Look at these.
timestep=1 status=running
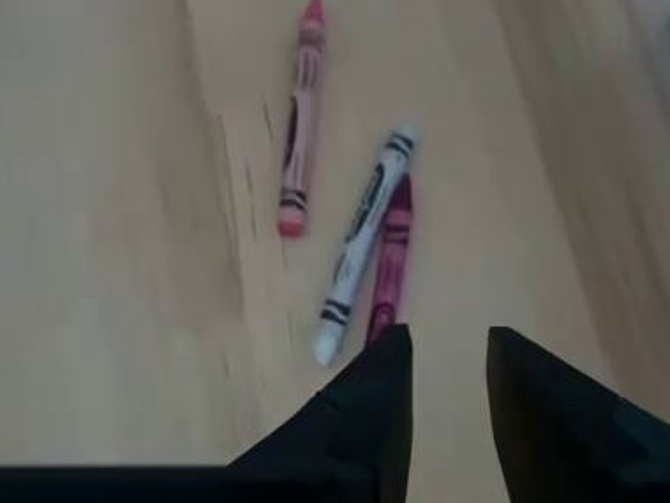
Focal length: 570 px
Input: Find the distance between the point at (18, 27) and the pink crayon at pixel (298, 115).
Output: 0.114 meters
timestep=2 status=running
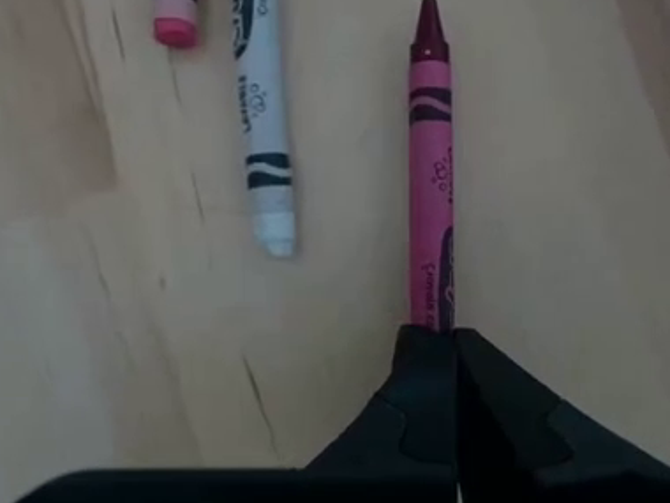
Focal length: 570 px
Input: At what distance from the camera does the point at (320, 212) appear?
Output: 0.117 meters
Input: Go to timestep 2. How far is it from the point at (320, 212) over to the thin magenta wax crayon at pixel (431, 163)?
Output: 0.025 meters
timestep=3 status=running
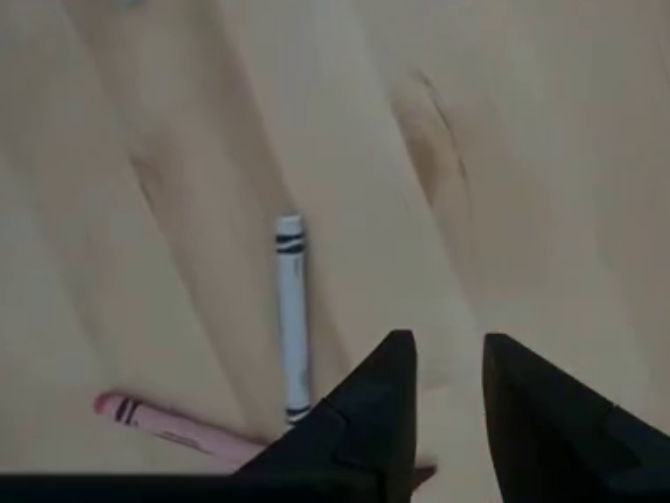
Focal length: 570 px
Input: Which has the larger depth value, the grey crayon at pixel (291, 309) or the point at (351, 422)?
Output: the grey crayon at pixel (291, 309)
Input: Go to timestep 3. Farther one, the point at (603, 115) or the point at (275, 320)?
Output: the point at (275, 320)
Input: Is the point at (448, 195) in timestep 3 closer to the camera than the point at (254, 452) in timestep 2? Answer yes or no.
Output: no
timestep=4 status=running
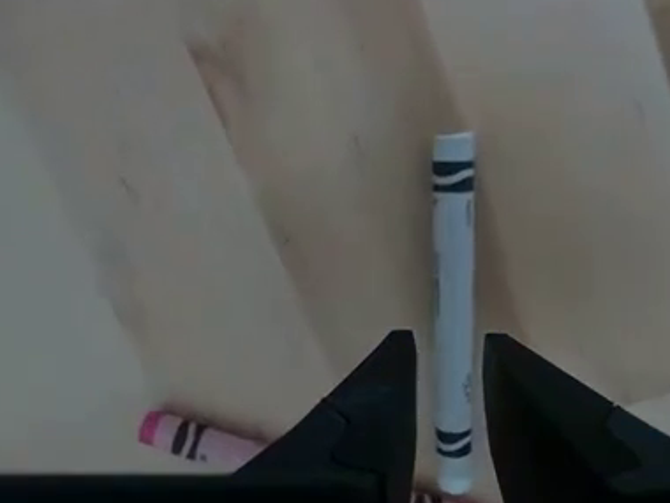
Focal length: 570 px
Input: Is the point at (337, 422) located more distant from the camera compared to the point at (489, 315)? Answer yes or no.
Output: no
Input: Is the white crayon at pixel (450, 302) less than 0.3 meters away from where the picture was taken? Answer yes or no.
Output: yes
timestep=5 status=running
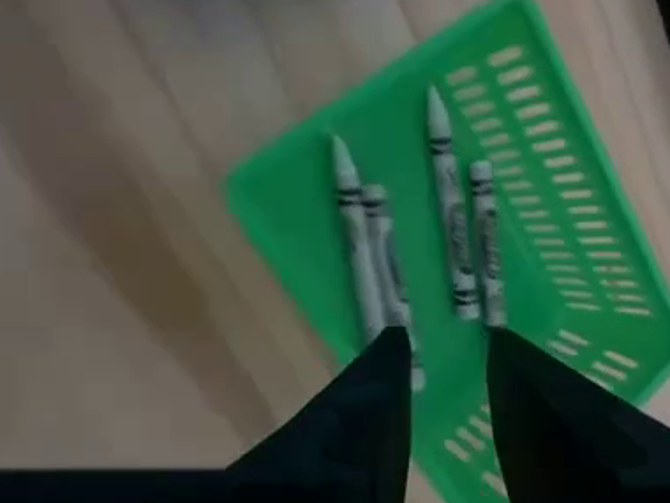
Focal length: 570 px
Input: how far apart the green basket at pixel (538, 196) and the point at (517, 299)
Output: 0.048 meters
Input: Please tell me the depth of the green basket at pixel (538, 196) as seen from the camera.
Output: 0.219 meters
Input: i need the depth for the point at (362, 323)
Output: 0.217 meters
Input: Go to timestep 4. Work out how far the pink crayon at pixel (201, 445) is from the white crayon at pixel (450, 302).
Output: 0.071 meters
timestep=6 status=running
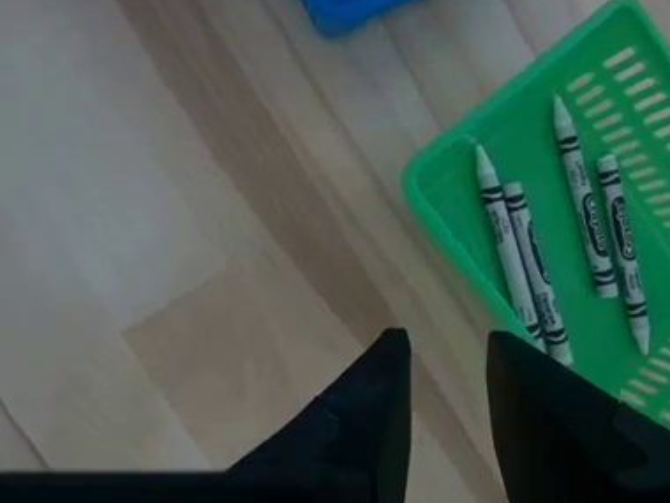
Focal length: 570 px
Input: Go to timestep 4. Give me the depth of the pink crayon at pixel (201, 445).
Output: 0.145 meters
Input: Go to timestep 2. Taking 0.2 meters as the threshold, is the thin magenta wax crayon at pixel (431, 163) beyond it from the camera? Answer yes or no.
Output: no
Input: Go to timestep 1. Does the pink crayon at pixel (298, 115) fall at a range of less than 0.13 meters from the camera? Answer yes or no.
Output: no
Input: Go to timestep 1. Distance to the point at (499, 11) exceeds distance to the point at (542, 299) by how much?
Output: 0.029 meters
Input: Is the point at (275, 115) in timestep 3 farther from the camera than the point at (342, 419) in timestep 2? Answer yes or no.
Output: yes
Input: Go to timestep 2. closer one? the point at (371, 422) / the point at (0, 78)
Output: the point at (371, 422)
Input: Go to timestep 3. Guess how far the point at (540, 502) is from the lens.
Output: 0.070 meters
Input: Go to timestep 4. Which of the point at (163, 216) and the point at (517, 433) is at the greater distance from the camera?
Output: the point at (163, 216)
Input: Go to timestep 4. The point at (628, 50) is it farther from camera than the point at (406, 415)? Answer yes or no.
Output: yes
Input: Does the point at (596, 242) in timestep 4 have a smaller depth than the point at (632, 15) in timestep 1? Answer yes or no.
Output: yes
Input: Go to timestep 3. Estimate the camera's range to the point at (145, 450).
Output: 0.228 meters
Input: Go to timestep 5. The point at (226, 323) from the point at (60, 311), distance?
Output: 0.051 meters
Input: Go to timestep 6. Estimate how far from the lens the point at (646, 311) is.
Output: 0.243 meters
